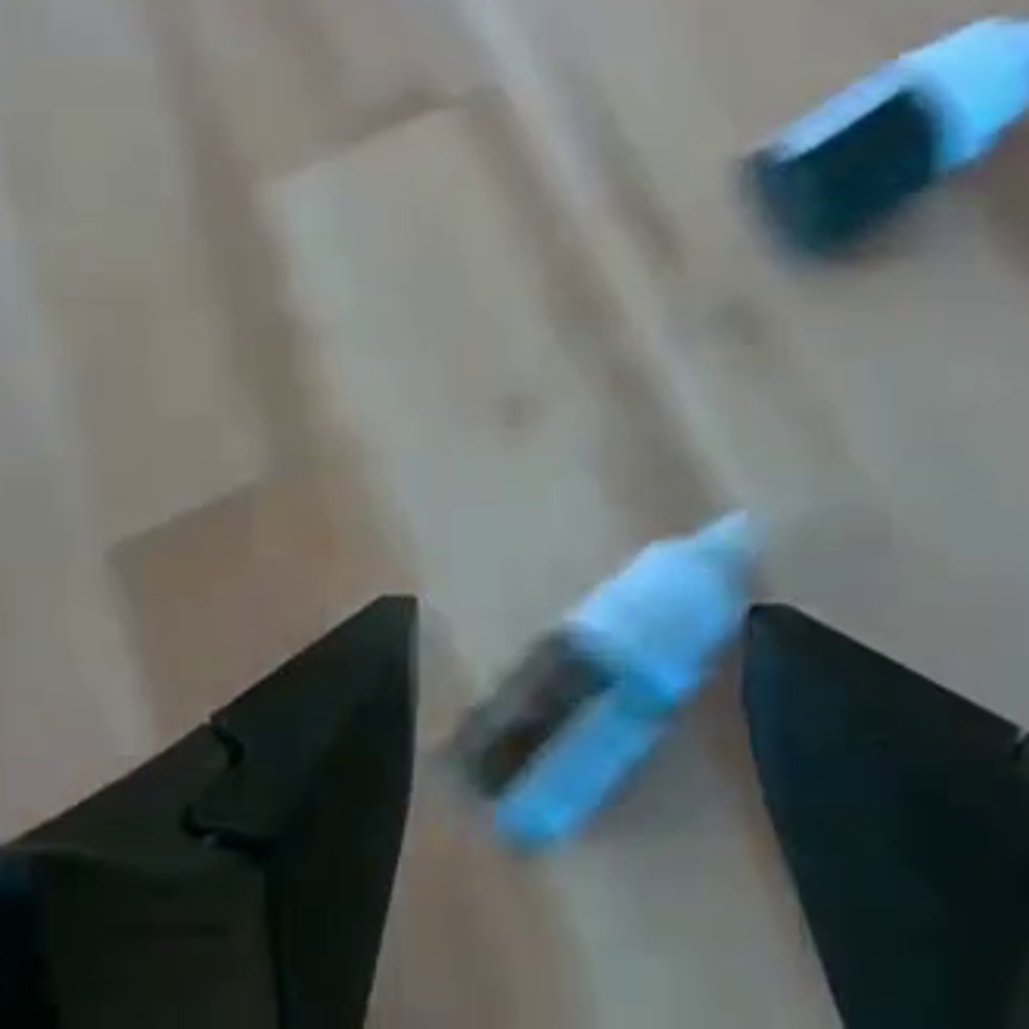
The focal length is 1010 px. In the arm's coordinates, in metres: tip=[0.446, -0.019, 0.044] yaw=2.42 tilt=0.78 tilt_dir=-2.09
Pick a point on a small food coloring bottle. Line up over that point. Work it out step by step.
Small food coloring bottle: pixel (601, 682)
Spot straight below the gripper: (619, 688)
Error right in the picture ≈ -0.002 m
Error up in the picture ≈ 0.001 m
Picture right, in the arm's axes = (cos(yaw), sin(yaw)) = (cos(2.42), sin(2.42)) = (-0.751, 0.661)
Picture up, in the arm's axes = (-sin(yaw), cos(yaw)) = (-0.661, -0.751)
Move = error right * picture right + error up * picture up = -0.002 * (-0.751, 0.661) + 0.001 * (-0.661, -0.751) = (0.001, -0.002) m
Goal = tip + move = (0.446, -0.019) + (0.001, -0.002) = (0.447, -0.021) m
Length of the move = sqrt(0.001^2 + (-0.002)^2) = 0.002 m
Lined up before moving (within 0.02 m)? 0.002 < 0.02, so yes
